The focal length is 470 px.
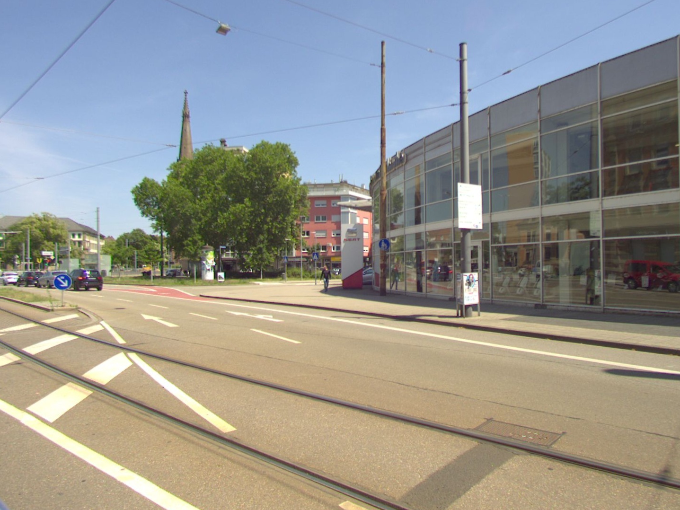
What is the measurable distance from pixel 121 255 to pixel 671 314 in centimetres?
6386

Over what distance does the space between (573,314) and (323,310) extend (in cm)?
889

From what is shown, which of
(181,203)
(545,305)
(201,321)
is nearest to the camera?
(201,321)

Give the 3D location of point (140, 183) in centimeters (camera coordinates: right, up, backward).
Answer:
(-3159, 1098, -7599)

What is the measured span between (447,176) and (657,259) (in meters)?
16.7

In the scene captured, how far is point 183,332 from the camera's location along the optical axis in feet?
35.6

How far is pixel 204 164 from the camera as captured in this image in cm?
7163

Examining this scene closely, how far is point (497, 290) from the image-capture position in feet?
60.3

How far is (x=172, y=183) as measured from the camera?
78023 millimetres

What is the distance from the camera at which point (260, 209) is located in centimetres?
6637

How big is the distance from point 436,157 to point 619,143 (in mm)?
7299

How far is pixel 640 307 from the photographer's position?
12.6m

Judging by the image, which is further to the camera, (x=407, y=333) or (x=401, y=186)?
(x=401, y=186)

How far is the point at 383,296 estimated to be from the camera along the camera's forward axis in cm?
2241

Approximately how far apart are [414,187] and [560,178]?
41.4 feet

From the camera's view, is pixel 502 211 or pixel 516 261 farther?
pixel 516 261

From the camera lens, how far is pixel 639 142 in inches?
687

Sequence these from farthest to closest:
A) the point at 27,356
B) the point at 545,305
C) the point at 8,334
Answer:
the point at 545,305
the point at 8,334
the point at 27,356

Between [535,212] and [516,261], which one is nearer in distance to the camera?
[535,212]

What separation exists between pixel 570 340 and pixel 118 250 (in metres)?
64.4

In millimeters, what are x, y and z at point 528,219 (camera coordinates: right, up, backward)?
(6674, 1205, -16508)

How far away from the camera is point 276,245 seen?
68.1 m

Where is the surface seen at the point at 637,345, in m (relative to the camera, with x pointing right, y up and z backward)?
(5.49, -1.61, -8.54)
